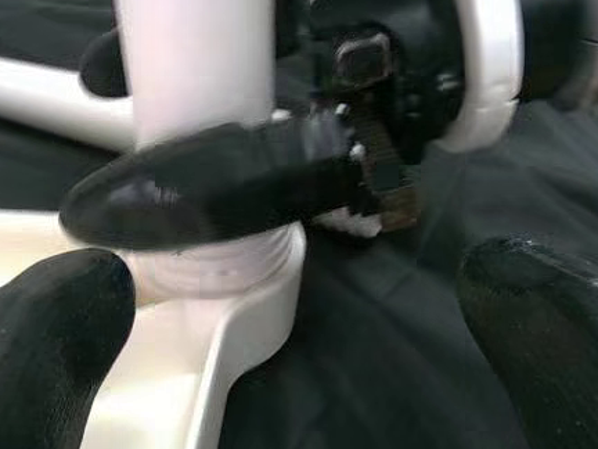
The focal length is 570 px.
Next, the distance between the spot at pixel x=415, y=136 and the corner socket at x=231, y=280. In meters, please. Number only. 0.061
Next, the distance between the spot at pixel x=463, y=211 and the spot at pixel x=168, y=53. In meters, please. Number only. 0.153
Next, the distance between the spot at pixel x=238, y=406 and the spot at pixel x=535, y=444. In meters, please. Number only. 0.099
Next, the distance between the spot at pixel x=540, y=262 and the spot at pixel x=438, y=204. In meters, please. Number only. 0.163
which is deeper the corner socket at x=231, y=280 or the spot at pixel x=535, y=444 corner socket at x=231, y=280
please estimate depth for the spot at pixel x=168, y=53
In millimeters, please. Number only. 129
